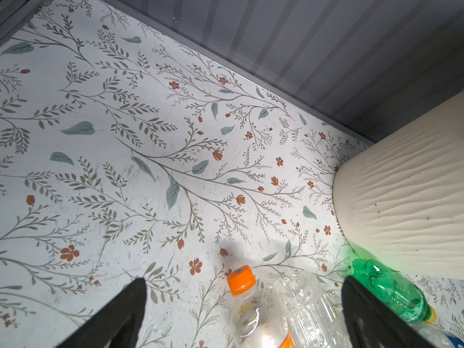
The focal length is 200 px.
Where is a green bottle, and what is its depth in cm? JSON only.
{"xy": [400, 294], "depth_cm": 29.1}
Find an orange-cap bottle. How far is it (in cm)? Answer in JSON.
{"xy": [259, 324], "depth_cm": 22.5}
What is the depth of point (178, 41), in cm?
35.1
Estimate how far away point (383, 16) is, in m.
0.314
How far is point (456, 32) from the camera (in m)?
0.316
